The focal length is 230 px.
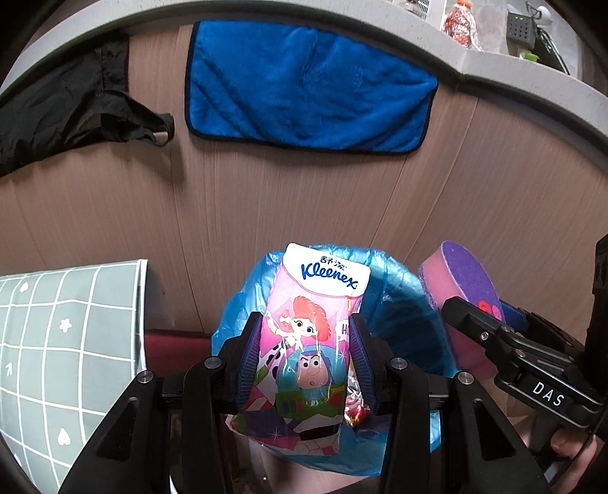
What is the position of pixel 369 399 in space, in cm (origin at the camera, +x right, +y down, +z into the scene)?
(2.4, 5.2, 7.2)

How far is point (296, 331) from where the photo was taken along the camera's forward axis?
107 millimetres

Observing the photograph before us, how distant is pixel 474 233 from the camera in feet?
0.889

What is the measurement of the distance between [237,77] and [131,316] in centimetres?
27.7

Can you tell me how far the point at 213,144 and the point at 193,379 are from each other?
0.964 feet

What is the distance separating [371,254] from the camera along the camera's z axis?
272 mm

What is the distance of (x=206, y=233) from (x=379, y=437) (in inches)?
14.34

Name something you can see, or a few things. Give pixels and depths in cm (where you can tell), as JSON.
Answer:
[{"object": "black cloth", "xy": [68, 110]}, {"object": "grey checked cloth", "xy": [68, 342]}, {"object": "sponge", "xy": [460, 281], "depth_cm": 13.2}, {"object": "blue towel", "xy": [304, 87], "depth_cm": 23.3}, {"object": "blue bag liner", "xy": [403, 319], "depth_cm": 25.8}, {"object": "pink Kleenex tissue pack", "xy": [312, 334], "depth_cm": 10.6}]

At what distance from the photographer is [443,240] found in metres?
0.333

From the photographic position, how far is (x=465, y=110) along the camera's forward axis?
24.6cm

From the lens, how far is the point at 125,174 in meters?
0.258

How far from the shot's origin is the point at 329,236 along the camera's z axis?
425mm

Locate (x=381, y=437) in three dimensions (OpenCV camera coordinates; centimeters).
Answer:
(5.5, 12.8, 12.2)

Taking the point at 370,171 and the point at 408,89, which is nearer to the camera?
the point at 408,89

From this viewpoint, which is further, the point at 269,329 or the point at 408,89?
the point at 408,89

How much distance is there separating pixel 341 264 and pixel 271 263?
0.108 metres

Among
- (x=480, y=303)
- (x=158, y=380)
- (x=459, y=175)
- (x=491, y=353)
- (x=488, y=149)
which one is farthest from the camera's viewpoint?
(x=459, y=175)

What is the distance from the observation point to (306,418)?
0.087m
